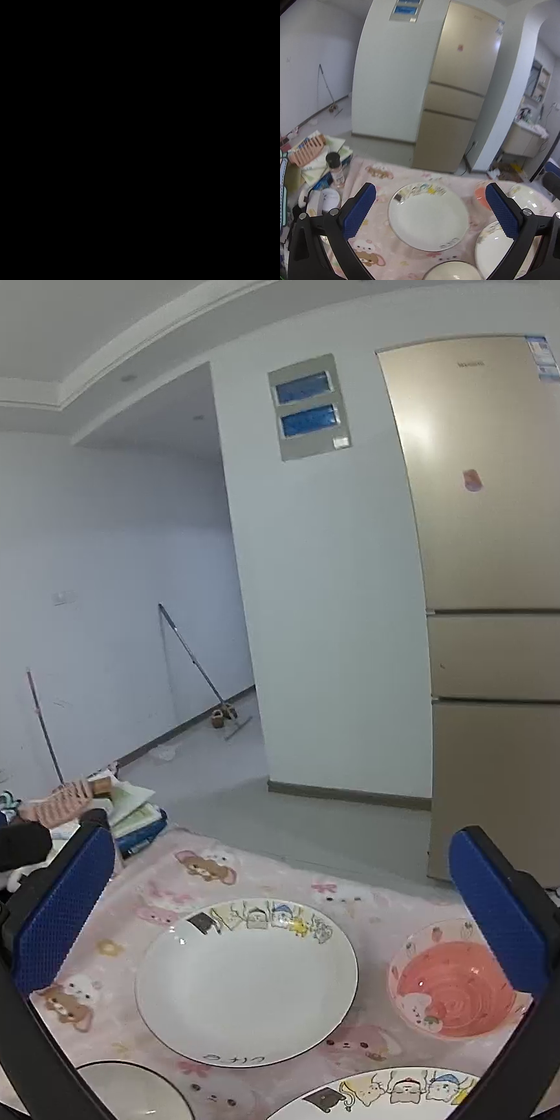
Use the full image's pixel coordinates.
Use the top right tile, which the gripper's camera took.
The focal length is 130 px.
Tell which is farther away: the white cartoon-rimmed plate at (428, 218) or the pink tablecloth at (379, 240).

The white cartoon-rimmed plate lies farther out.

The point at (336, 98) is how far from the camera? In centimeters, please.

The depth is 272.4 centimeters.

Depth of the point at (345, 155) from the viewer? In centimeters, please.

About 37.6 centimeters.

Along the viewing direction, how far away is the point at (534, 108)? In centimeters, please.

It's about 146.9 centimeters away.

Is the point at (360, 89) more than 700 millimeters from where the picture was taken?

yes

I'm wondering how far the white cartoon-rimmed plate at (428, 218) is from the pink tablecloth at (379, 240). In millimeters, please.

About 139 millimeters apart.

